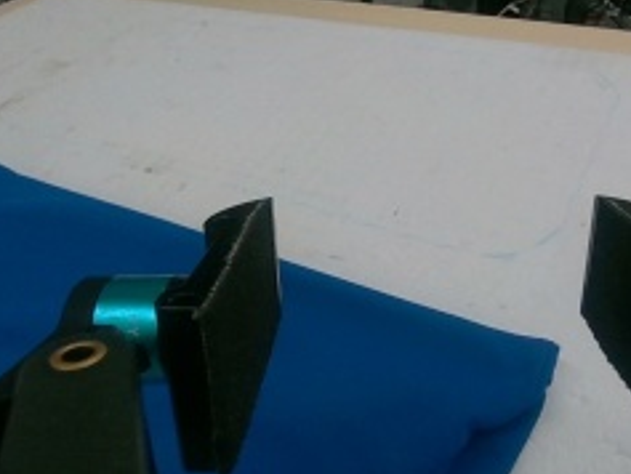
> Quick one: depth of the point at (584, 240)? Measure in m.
about 0.243 m
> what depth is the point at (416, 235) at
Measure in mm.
about 266 mm
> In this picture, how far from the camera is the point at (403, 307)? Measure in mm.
about 224 mm
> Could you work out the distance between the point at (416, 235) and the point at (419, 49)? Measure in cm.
about 19.4 cm
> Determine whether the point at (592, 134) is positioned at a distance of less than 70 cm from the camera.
yep
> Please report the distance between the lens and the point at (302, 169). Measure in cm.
about 32.2 cm
